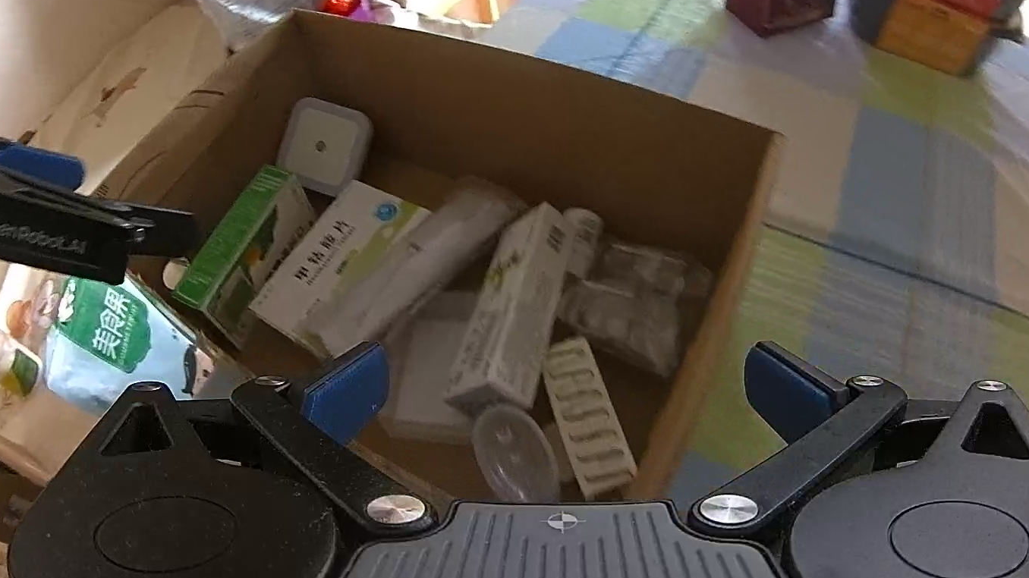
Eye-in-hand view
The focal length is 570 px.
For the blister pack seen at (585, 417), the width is 0.028 m.
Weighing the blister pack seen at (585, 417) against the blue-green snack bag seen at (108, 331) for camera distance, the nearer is the blister pack.
